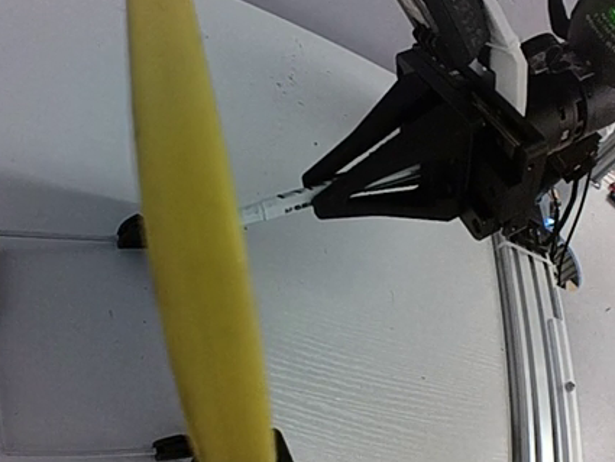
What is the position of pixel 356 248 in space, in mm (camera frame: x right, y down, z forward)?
(45, 16, 454)

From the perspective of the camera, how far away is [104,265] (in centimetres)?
33.1

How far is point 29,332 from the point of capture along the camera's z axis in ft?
0.917

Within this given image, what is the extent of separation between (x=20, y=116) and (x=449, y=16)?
35.2 cm

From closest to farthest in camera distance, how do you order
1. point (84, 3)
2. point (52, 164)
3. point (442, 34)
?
point (442, 34), point (52, 164), point (84, 3)

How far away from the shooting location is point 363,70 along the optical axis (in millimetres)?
644

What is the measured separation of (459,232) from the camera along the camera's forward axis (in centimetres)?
54.3

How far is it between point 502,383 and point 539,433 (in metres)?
0.065

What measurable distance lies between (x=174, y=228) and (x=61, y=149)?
1.180 feet

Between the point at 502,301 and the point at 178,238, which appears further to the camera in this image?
the point at 502,301

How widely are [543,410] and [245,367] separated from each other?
1.573 feet

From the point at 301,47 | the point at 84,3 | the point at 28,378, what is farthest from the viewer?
the point at 301,47

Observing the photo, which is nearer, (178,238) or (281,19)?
(178,238)

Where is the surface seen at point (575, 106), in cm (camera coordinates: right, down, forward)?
(14.5, -6.3, 23.3)

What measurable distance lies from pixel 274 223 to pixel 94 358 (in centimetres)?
19.3

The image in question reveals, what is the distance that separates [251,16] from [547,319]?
52.2 centimetres

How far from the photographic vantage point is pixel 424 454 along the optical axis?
1.205 ft

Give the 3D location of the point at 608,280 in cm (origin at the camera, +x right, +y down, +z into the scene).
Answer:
(46.3, 8.1, 66.2)

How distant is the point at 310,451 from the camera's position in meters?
0.328

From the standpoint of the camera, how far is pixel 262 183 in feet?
1.454

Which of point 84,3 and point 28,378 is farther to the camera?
point 84,3

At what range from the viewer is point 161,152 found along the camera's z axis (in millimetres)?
61

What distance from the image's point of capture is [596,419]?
0.486 m
